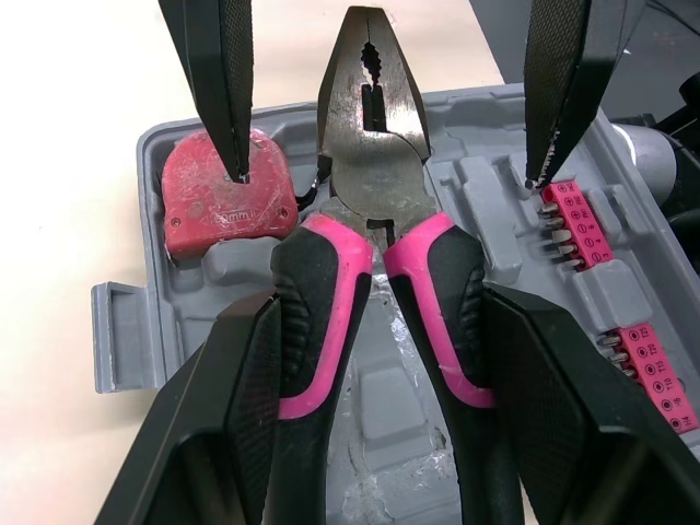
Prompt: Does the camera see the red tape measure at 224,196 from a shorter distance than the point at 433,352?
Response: no

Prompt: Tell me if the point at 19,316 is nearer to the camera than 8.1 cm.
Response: no

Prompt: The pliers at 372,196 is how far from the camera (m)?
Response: It's about 0.11 m away.

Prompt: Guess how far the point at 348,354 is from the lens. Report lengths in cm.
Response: Roughly 9 cm from the viewpoint.

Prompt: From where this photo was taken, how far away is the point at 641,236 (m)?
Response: It's 0.21 m away.

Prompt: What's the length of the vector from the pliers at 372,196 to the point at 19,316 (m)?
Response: About 0.17 m apart.

